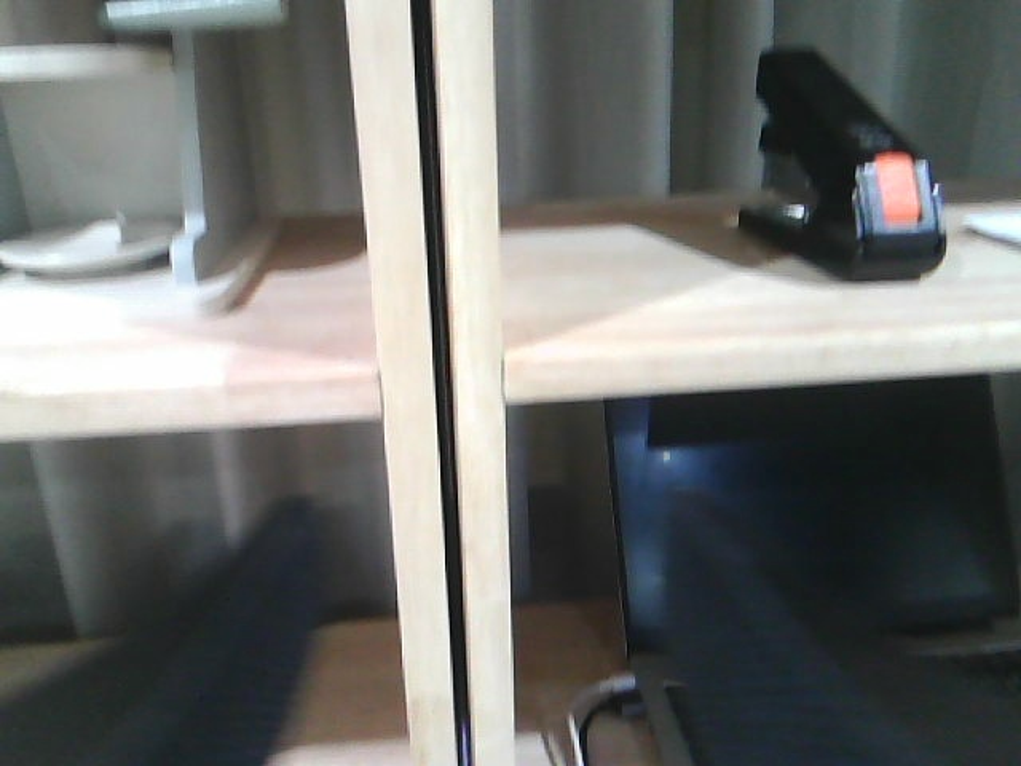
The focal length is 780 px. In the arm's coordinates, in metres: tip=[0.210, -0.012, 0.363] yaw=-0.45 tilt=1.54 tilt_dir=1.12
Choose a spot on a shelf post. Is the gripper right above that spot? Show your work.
Shelf post: at (429, 383)
Where the gripper would land: (499, 720)
Gap right in the picture ≈ -0.020 m
Gap up in the picture ≈ 0.139 m
Picture right, in the arm's axes = (cos(yaw), sin(yaw)) = (cos(-0.45), sin(-0.45)) = (0.900, -0.435)
Picture up, in the arm's axes = (-sin(yaw), cos(yaw)) = (0.435, 0.900)
Move = gap right × picture right + gap up × picture up = -0.020 × (0.900, -0.435) + 0.139 × (0.435, 0.900) = (0.042, 0.134) m
Target = tip + move = (0.210, -0.012) + (0.042, 0.134) = (0.252, 0.122) m
Distance to move = √(0.042² + 0.134²) = 0.140 m
Lined up (within 0.02 m)? 0.140 ≥ 0.02, so no
